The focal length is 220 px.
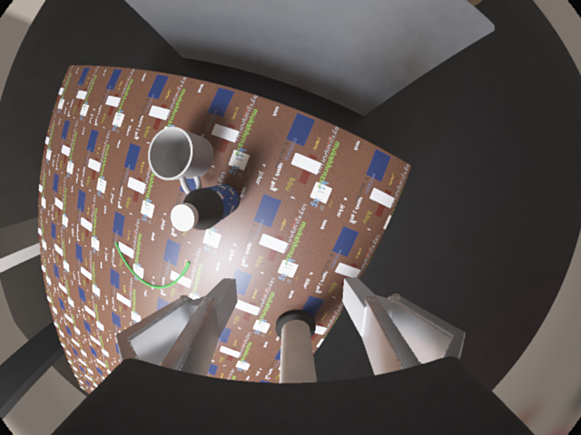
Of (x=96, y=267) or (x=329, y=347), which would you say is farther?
(x=329, y=347)

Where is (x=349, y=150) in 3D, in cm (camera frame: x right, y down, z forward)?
(11.1, -12.4, 38.6)

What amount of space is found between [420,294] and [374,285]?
368 mm

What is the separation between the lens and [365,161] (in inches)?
15.34

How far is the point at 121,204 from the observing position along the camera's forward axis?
399 millimetres

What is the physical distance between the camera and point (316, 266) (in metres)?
0.430

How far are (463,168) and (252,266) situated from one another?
1.330 m

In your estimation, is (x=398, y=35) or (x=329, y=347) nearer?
(x=398, y=35)

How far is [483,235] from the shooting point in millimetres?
1104

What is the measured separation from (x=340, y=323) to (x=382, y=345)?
1300mm

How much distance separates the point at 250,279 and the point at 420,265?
111.9 centimetres

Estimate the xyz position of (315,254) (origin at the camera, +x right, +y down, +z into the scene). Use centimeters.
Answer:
(4.9, 7.2, 42.4)

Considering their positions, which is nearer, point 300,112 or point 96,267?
point 300,112

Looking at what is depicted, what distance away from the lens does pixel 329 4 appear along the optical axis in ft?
1.076

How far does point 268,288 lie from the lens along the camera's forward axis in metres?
0.438

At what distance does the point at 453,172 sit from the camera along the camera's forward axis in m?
1.023

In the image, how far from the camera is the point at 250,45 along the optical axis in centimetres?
64.8
